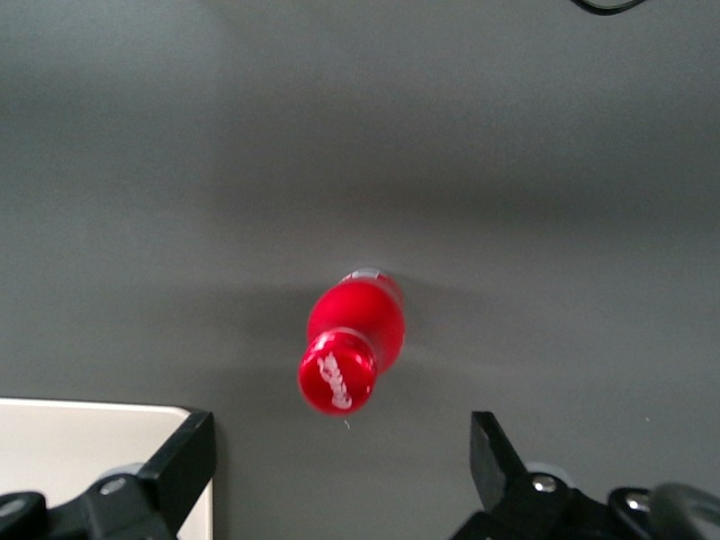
How much farther into the scene does the spot at pixel (585, 313) lie than the spot at pixel (98, 496)?
A) 42.0 cm
B) 23.3 cm

B

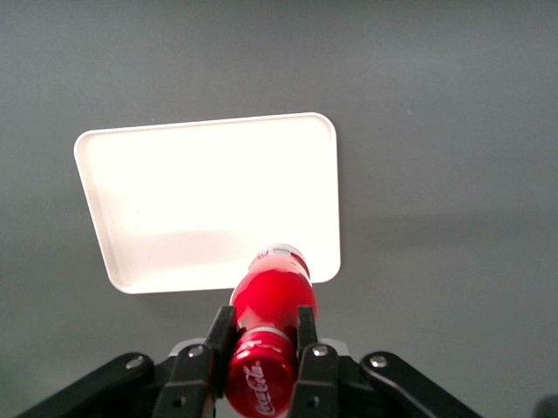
How much farther into the scene does the spot at pixel (534, 377) lie than the spot at pixel (389, 147)?
A) 6.9 cm
B) 13.6 cm

B

